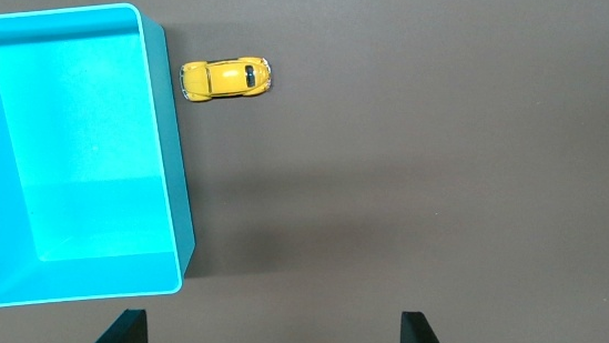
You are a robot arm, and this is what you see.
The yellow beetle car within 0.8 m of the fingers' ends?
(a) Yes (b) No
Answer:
a
